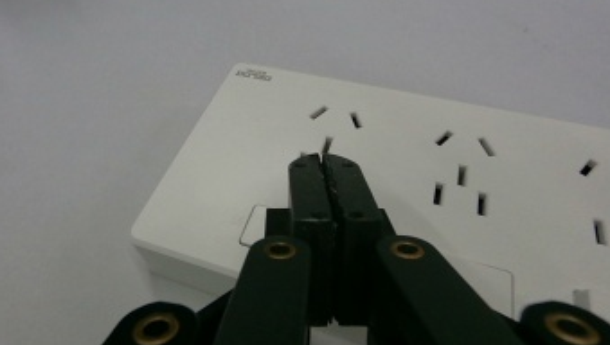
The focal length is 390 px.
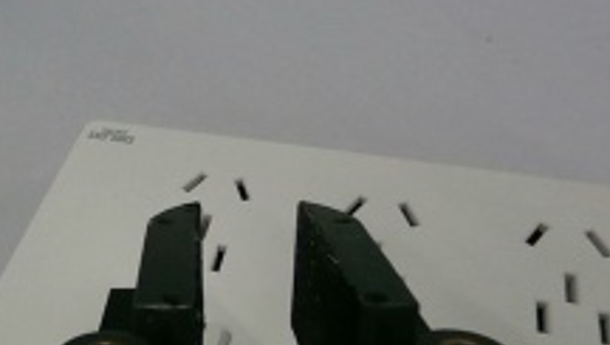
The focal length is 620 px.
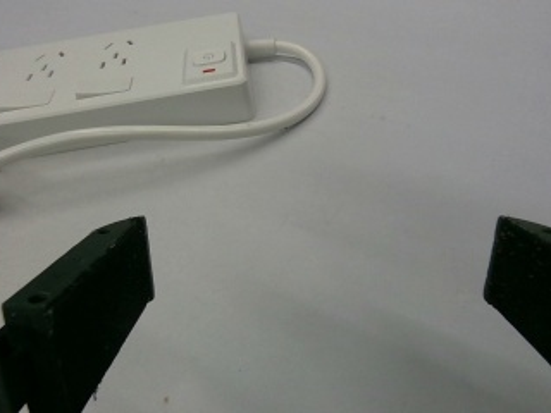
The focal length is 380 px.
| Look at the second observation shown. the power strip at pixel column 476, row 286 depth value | 15.0 cm |
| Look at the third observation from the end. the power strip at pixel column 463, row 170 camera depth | 12.7 cm |
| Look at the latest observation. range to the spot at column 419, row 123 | 19.1 cm |
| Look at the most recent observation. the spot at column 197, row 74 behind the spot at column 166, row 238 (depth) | 3.4 cm |
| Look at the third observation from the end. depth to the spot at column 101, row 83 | 19.0 cm |
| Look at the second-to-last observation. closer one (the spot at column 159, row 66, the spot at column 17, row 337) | the spot at column 17, row 337 |
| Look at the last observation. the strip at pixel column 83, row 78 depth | 21.3 cm |
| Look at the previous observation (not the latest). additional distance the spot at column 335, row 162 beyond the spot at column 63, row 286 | 3.0 cm |
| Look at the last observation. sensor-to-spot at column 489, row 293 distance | 9.2 cm |
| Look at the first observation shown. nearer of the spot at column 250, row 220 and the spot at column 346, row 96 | the spot at column 250, row 220 |
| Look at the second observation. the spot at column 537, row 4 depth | 26.7 cm |
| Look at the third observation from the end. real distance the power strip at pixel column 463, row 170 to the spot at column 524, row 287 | 3.9 cm |
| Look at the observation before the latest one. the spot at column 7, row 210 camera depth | 19.0 cm |
